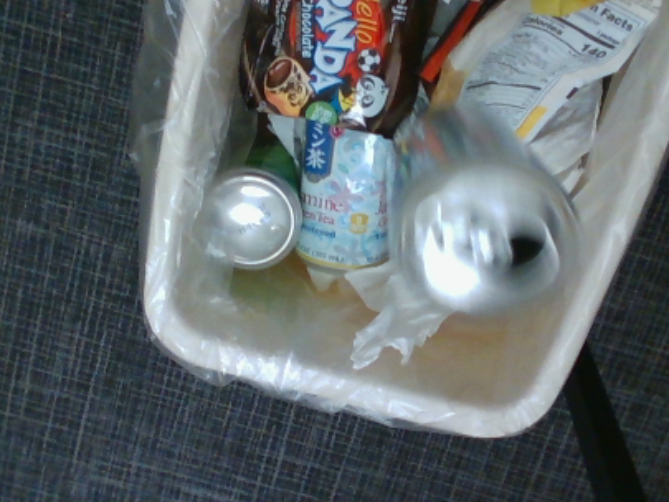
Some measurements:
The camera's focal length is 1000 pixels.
> What depth does the camera see the spot at pixel (86, 55) at? Tell me briefly.
It's about 80.4 centimetres away.
> Order the spot at pixel (403, 479) and the spot at pixel (121, 28) by distance to the camera: which is closest? Tell me briefly.
The spot at pixel (121, 28) sits closer.
> Give me the range from the camera to the spot at pixel (60, 103). Tell me briefly.
Around 82.1 centimetres.
> Is the spot at pixel (132, 420) less than 40 centimetres out from the lens? Write 1 for yes and 0 for no.
0
> What's the camera's distance to the spot at pixel (55, 342)? Tell me briefly.
Maybe 90.7 centimetres.
> Find the distance between the spot at pixel (106, 126) and the camera. Tell me briefly.
That's 82.5 centimetres.
> What distance is there between the spot at pixel (121, 28) and the spot at pixel (403, 479)? Tell me briefly.
That's roughly 47.1 centimetres.
